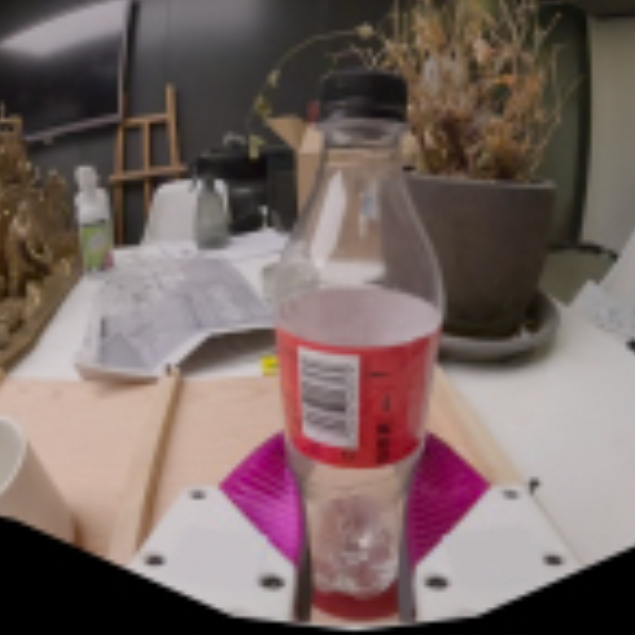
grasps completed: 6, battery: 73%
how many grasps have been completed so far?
6 grasps have been completed so far.
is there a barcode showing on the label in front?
yes, there's a barcode on the red label.
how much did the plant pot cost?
i can't tell the pot's price from a photo.
Please compute the straight-line distance between the papers near <181, 308> and the spot near <610, 431>. Roughly is fine. Write numbers in words.
Fifty-five centimetres.
Does the spot near <610, 431> lie beyond 61 centimetres of the camera?
No.
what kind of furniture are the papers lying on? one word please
table
